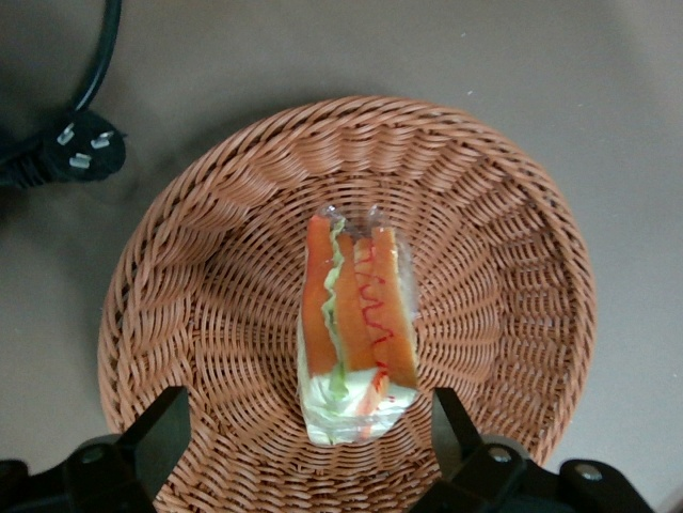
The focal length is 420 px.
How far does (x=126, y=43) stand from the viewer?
0.228m

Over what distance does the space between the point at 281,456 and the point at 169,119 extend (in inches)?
9.00

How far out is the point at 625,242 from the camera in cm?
33.1

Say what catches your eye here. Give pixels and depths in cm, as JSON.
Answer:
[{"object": "sandwich", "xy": [354, 340], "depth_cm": 17.2}, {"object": "black plug", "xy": [64, 150], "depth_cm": 20.8}]

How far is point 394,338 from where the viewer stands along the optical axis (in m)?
0.173

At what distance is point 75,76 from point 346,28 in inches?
6.16

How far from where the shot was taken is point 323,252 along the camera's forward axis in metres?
0.212

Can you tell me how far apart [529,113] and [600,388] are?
0.789 feet

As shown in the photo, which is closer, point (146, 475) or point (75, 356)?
point (146, 475)

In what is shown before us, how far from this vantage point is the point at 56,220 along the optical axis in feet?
0.778

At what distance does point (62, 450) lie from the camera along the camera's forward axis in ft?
0.865

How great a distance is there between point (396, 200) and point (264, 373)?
14.1 cm

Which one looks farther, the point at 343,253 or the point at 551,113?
the point at 551,113

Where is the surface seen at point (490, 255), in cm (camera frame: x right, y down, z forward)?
(10.2, -0.4, 28.9)

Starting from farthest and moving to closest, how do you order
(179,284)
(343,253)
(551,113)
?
(551,113) → (179,284) → (343,253)

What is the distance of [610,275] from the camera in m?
0.334

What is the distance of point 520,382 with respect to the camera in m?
0.292

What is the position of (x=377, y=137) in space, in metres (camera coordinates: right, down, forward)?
(0.018, -0.069, 0.229)
